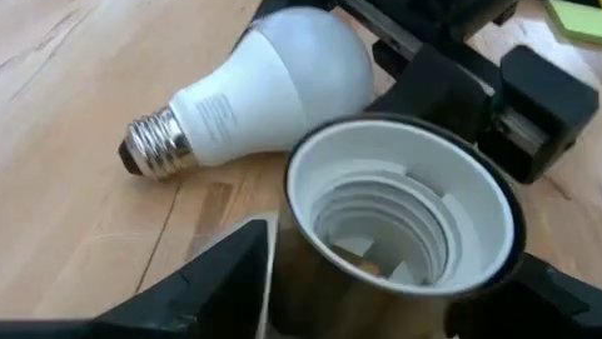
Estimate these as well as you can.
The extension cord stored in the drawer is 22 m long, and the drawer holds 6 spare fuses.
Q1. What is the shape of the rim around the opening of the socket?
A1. Circular

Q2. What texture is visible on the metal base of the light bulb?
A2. The metal base has ridged screw threads.

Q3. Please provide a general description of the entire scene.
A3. A white light bulb lies on its side on a light wooden surface, beside an empty bulb socket with a white interior. Black mechanical parts are visible around the socket, and part of a green object appears in the upper right corner.

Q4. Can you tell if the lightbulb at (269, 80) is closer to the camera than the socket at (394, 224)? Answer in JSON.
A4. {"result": false}

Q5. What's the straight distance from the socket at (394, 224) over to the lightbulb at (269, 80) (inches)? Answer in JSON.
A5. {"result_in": 3.4}

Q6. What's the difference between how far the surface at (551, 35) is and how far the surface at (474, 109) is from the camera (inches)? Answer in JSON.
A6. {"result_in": 7.4}

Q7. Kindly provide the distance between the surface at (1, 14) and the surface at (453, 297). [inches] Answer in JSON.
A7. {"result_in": 11.1}

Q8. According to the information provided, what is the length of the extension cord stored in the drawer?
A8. The extension cord is stated to be 22 m long.

